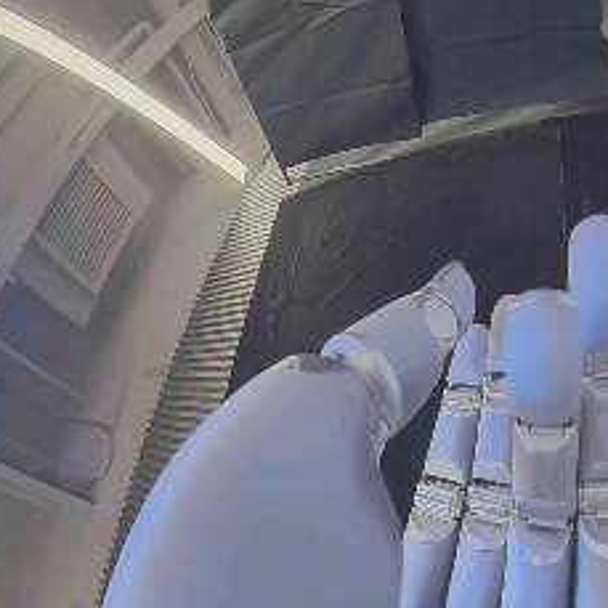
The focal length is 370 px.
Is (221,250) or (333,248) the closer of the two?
(333,248)

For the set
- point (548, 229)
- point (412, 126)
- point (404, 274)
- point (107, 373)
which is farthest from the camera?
point (107, 373)

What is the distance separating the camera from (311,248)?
1.323 m

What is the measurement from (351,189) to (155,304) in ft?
3.751

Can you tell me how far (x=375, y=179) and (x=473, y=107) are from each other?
398mm

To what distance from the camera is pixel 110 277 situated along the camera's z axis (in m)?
2.044

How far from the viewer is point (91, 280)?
1.918 m

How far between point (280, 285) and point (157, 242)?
1.150 metres

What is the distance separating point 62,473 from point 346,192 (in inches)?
64.66

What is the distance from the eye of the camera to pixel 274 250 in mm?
1478

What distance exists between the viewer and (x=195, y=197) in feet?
7.464

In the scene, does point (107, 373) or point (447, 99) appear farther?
point (107, 373)

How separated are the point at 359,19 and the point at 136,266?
5.277ft

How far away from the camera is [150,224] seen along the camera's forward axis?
220.1 cm

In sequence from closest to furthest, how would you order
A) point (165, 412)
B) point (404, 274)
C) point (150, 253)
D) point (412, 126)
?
point (404, 274) → point (412, 126) → point (165, 412) → point (150, 253)

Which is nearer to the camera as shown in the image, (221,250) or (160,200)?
(221,250)

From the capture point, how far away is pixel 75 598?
49.17 inches

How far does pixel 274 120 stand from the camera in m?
1.390

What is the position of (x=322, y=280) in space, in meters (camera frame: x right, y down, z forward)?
(0.059, -0.063, 1.194)

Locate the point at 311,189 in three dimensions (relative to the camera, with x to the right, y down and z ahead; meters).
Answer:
(0.026, -0.387, 1.542)

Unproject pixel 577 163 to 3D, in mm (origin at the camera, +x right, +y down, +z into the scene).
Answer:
(733, -366, 825)

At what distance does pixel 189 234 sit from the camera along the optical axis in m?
2.096

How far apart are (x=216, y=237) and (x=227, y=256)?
259 millimetres
